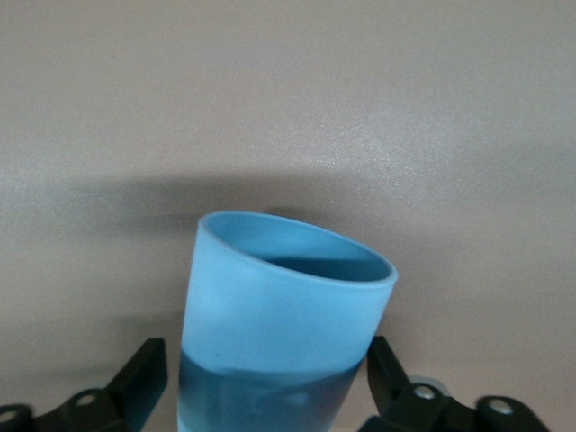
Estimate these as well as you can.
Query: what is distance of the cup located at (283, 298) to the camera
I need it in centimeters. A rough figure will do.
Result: 10 cm
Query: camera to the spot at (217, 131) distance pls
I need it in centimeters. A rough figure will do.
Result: 17 cm
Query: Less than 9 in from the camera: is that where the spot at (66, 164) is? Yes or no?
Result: yes
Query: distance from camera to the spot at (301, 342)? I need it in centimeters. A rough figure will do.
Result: 11 cm
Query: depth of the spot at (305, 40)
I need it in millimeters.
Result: 164 mm
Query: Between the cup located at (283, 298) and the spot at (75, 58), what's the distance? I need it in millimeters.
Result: 157 mm
